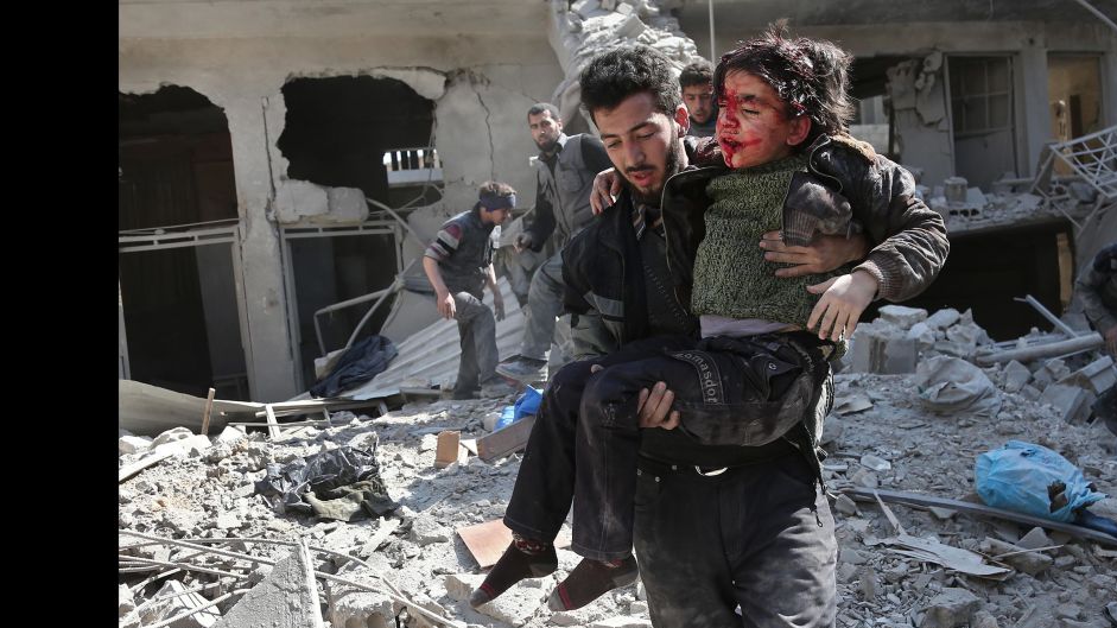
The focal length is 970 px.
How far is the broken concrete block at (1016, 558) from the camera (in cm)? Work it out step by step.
Edges: (979, 548), (1053, 564)
True size: about 31.8 cm
Size in pixels = sqrt((1053 - 979)^2 + (564 - 548)^2) = 76 px
Depth = focal length * true size / size in pixels = 970 * 31.8 / 76 = 405.9 cm
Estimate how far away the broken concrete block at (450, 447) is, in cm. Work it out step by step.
Edges: (445, 430), (445, 468)
True size: about 22.3 cm
Size in pixels = 468 - 430 = 38 px
Depth = focal length * true size / size in pixels = 970 * 22.3 / 38 = 569.2 cm
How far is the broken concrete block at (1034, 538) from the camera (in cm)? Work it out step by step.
Edges: (1016, 542), (1053, 542)
True size: about 15.9 cm
Size in pixels = 1053 - 1016 = 37 px
Depth = focal length * true size / size in pixels = 970 * 15.9 / 37 = 416.8 cm
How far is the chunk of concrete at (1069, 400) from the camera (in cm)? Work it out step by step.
Edges: (1042, 391), (1088, 414)
True size: about 36.7 cm
Size in pixels = sqrt((1088 - 1042)^2 + (414 - 391)^2) = 51 px
Depth = focal length * true size / size in pixels = 970 * 36.7 / 51 = 698.0 cm
